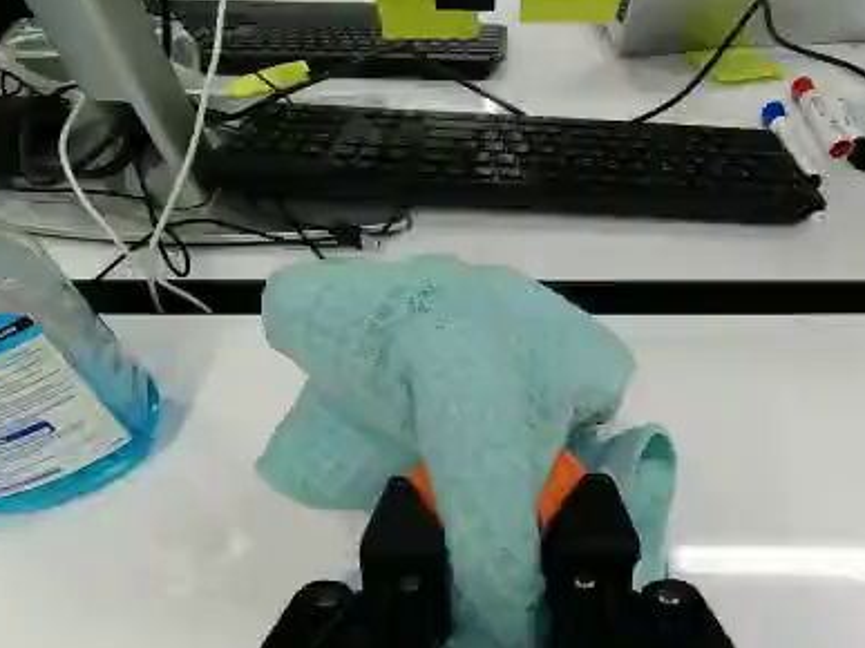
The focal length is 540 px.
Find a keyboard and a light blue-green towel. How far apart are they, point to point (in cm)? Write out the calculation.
Keyboard: at (296, 148), depth ≈ 40.0 cm
Light blue-green towel: at (450, 365), depth ≈ 13.0 cm
Gap in the image plane ≈ 21.5 cm
Depth gap = 40.0 - 13.0 = 27.0 cm
Straight-line distance = sqrt(gap in the image plane^2 + depth gap^2) = sqrt(21.5^2 + 27.0^2) = 34.5 cm
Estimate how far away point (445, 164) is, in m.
0.39
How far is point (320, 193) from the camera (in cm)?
39.0
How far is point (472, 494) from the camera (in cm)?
12.4
